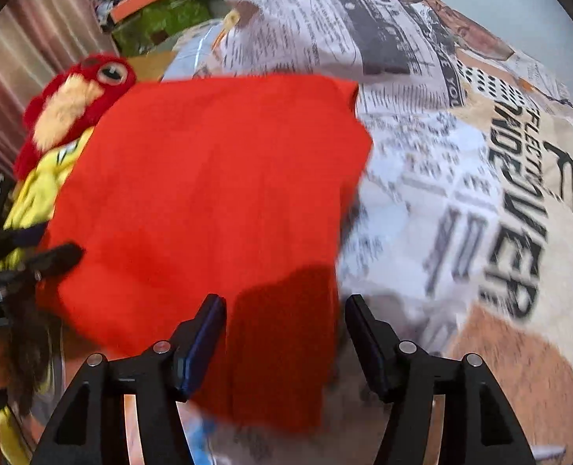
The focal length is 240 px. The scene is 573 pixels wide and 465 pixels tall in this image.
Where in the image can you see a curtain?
(22,59)

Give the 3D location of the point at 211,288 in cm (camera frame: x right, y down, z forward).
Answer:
(-4.1, 3.0, 12.3)

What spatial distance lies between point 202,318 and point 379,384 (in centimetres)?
7.0

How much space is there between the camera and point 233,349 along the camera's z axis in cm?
10.9

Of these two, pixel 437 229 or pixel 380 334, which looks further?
pixel 437 229

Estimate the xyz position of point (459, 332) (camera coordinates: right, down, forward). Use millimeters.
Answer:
(84, 48, 87)

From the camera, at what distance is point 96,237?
13.8 centimetres

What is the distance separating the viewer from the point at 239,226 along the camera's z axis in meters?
0.130

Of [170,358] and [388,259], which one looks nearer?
[170,358]

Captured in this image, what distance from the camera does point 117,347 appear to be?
0.108 m

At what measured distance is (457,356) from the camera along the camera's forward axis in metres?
0.080

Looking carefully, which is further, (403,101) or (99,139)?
(403,101)

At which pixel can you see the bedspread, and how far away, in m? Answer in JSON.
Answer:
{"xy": [486, 200], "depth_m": 0.112}

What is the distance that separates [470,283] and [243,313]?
4.91 inches

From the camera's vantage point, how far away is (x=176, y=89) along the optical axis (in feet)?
0.533

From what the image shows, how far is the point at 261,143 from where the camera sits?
143mm

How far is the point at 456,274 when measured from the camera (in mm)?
112

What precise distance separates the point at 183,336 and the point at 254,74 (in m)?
0.265

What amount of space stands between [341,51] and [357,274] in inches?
8.55
